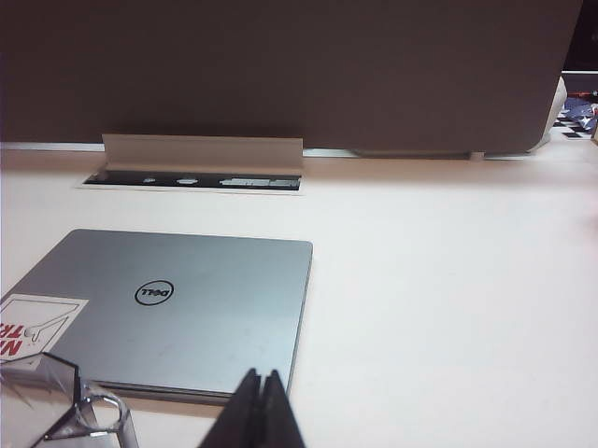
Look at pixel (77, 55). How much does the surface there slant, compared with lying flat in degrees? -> 87
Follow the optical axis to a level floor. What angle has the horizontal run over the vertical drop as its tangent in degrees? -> 58
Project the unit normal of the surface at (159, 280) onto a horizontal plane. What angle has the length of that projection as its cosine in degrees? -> 90
